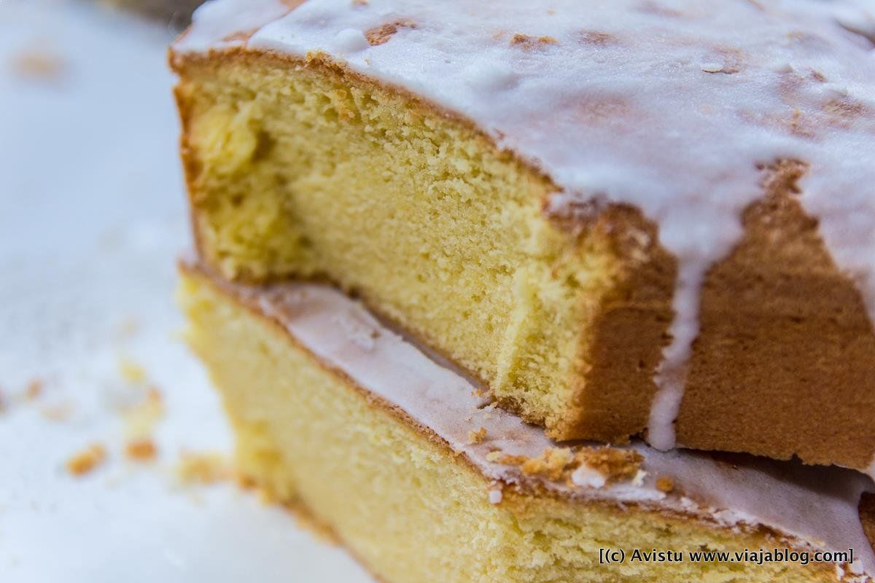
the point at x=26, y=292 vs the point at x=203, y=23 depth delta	2.9 inches
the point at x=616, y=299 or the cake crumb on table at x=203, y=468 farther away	The cake crumb on table at x=203, y=468
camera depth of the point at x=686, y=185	6.3 inches
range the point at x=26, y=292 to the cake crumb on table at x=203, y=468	2.6 inches
